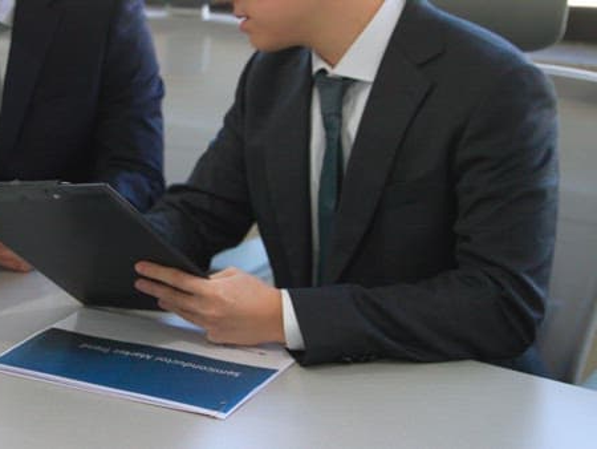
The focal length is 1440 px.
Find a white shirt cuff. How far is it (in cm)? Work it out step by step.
Pixel: (291, 324)
Opposite edges: (283, 288), (296, 350)
Span in the image = sqrt((296 - 283)**2 + (350 - 288)**2) = 63 px
Real span ~ 7.2 cm
Distance from the camera = focal length * real span / span in the image = 1440 * 7.2 / 63 = 164.6 cm
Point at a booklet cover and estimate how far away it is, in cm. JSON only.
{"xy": [143, 361], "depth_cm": 164.5}
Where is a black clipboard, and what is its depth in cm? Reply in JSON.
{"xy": [72, 234], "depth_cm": 166.7}
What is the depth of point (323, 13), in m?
1.881
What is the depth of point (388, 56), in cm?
182.8
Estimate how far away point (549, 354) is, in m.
1.944
